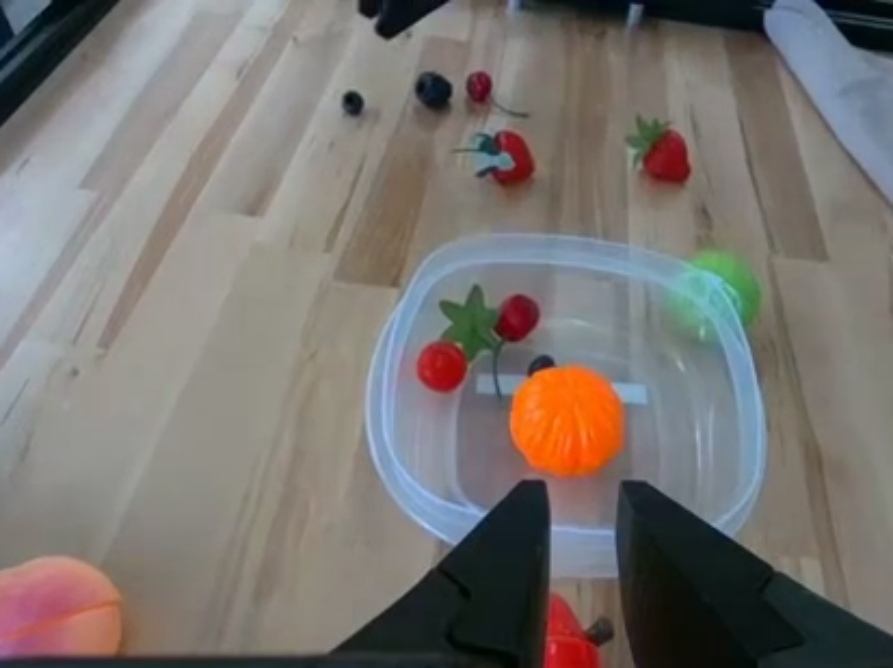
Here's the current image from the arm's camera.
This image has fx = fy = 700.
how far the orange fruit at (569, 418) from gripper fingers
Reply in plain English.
Approximately 20.3 centimeters.
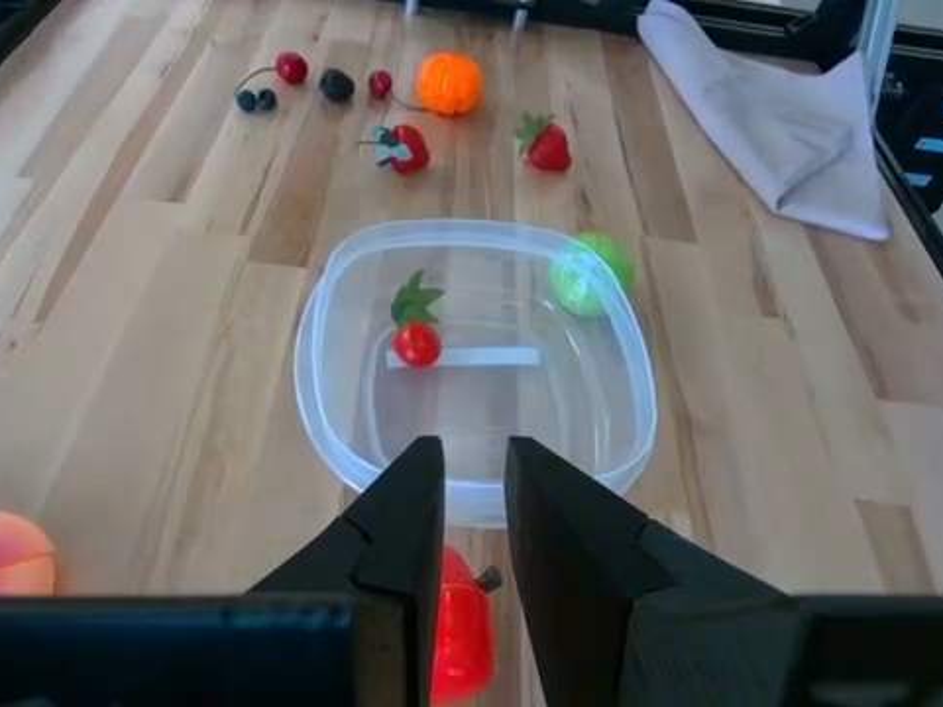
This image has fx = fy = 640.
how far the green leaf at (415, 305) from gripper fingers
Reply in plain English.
Approximately 27.0 centimeters.
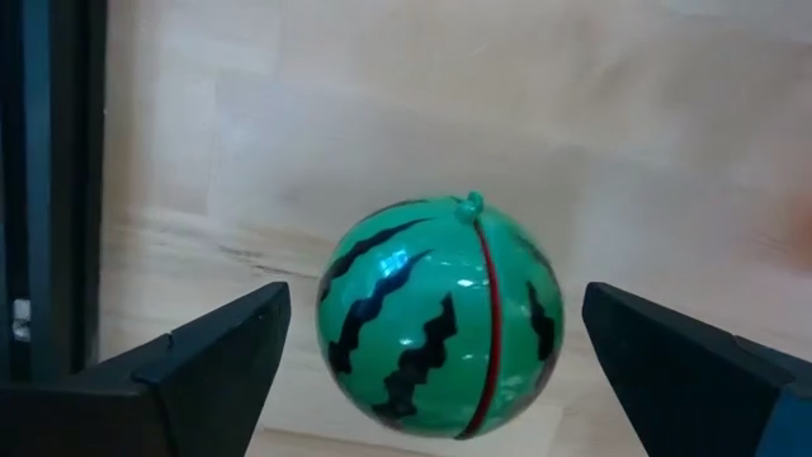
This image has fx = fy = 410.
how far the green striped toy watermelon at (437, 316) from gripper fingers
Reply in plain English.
Approximately 2.7 centimeters.
